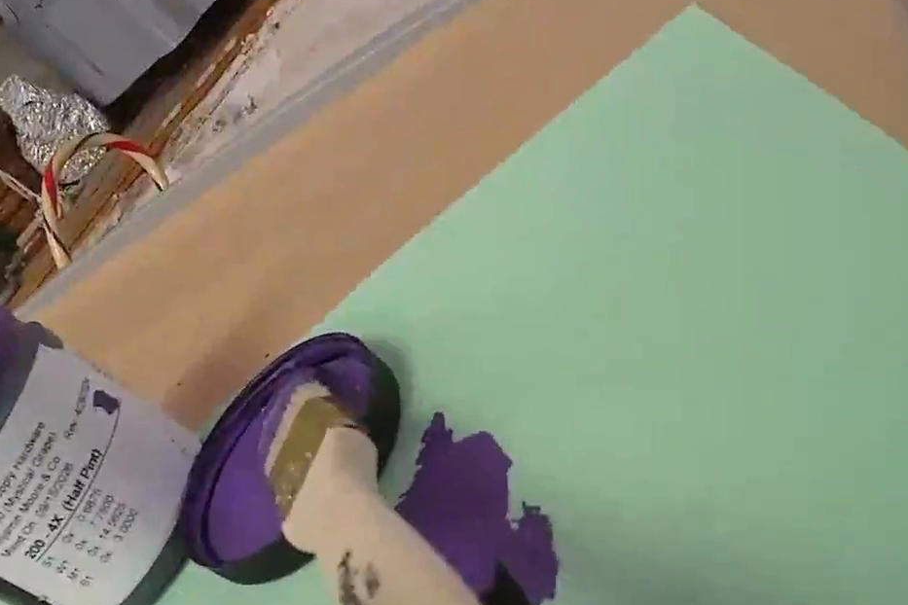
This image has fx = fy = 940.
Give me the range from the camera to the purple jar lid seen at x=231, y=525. 25.1 cm
